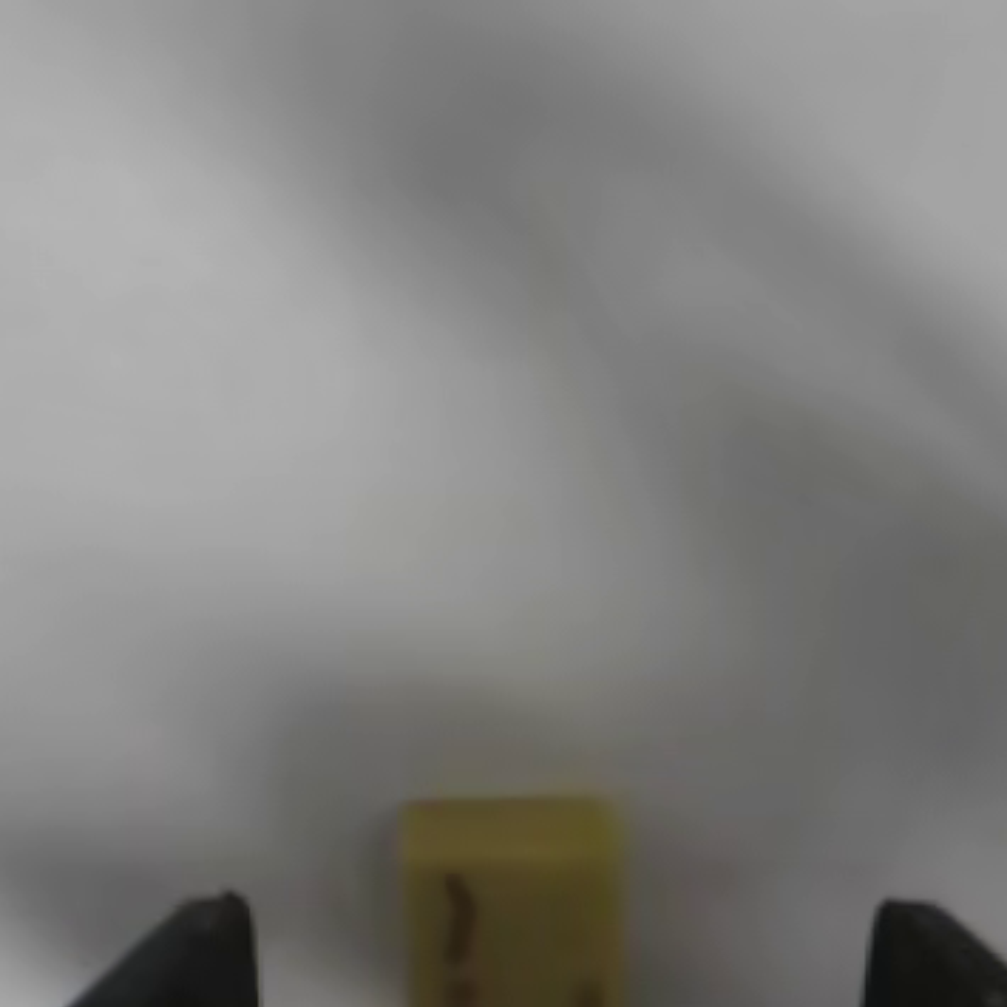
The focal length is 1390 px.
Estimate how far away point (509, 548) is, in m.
0.135
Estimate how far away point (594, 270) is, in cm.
12.8
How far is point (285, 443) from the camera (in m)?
0.131
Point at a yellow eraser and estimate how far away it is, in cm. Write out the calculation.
Position in the image: (512, 880)
Opposite edges: (413, 975), (622, 969)
Size in the image = √((622 − 413)² + (975 − 969)²) = 209 px
True size ≈ 2.0 cm
Depth = focal length × true size / size in the image = 1390 × 2.0 / 209 = 13.3 cm
